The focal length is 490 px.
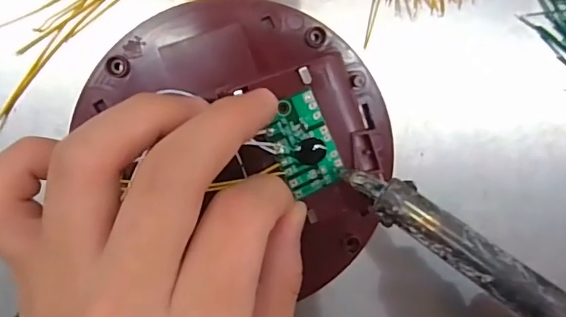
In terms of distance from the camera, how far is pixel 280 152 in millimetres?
174

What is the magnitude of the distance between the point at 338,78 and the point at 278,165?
3.9 centimetres

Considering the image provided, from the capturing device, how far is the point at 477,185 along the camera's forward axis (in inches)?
8.32

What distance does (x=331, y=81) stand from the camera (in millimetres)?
176

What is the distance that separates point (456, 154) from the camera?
207 millimetres

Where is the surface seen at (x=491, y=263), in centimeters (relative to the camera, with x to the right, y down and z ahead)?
(5.8, 2.9, 13.6)

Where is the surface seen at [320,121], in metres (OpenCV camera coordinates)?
(0.014, -0.014, 0.175)

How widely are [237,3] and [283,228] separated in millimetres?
86

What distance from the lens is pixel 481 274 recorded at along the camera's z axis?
137mm

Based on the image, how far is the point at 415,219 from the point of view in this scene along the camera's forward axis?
0.477ft

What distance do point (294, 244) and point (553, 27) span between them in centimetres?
14.6

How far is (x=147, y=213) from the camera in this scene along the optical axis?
0.12 m

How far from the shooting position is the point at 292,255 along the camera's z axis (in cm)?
16.3

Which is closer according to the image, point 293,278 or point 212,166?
point 212,166

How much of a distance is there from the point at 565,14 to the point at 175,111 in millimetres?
171

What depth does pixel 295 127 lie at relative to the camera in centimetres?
17.4

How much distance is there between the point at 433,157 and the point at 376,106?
0.118ft

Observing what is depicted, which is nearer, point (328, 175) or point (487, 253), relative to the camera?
point (487, 253)

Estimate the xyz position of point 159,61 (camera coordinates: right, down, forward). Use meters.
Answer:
(-0.046, -0.037, 0.183)
